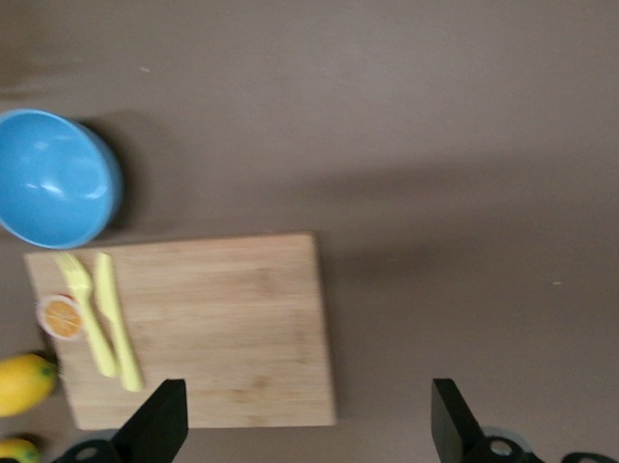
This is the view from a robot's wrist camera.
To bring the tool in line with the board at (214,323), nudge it left.
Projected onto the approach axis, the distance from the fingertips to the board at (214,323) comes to 29.7 cm.
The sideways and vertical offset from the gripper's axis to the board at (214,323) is 12.7 cm to the left and 6.8 cm down.
